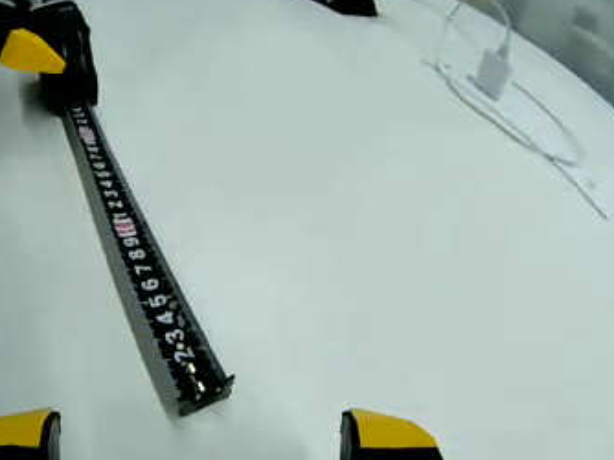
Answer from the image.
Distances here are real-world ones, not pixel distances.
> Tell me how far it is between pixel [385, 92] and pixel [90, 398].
34.2cm.
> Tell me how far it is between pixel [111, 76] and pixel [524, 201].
37.8cm.
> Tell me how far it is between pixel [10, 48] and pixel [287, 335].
26.3cm.
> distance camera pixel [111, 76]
29.5cm.
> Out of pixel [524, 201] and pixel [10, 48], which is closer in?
Pixel [10, 48].
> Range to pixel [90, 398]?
13.8cm.
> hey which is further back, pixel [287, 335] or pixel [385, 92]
Pixel [385, 92].
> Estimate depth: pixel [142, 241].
18.5cm.
